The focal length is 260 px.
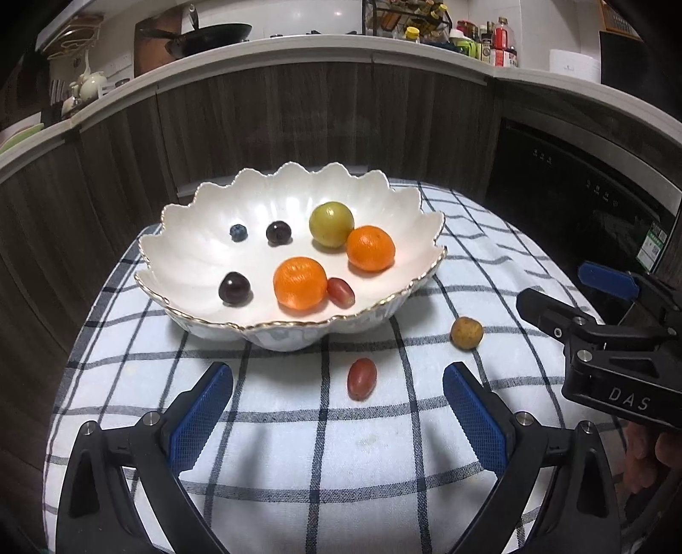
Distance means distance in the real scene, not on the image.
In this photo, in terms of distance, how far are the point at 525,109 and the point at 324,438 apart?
0.828 metres

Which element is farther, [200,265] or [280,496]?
[200,265]

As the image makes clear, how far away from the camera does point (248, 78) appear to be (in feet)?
1.571

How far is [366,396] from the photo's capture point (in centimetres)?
16.7

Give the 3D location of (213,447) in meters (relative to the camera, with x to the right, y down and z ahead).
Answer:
(-0.080, 0.102, 0.134)

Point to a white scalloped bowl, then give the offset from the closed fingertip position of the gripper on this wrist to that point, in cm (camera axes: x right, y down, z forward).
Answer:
(179, 251), offset (-16.5, -7.5, 10.6)

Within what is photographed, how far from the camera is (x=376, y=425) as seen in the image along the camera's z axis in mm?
151

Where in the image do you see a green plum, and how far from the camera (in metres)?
[331, 224], 0.257 metres

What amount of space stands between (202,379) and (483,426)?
0.338 feet

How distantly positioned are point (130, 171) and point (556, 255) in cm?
123.7

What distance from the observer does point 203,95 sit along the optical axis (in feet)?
1.586

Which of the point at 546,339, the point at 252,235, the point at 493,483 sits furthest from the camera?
the point at 252,235

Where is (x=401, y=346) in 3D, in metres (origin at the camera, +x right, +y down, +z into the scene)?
(0.050, 0.044, 0.199)

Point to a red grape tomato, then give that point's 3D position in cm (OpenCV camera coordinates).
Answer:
(362, 378), at (1.6, 5.7, 16.4)

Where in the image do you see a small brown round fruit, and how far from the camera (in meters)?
(466, 333), 0.182 meters

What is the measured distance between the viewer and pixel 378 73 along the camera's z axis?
505 mm

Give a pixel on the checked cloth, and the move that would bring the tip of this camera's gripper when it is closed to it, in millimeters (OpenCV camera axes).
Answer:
[299, 460], offset (-23, 68, 3)

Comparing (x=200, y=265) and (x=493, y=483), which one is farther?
(x=200, y=265)

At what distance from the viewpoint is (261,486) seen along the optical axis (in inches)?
4.64

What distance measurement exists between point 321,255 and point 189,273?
0.139m

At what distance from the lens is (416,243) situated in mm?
239

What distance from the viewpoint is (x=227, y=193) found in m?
0.303
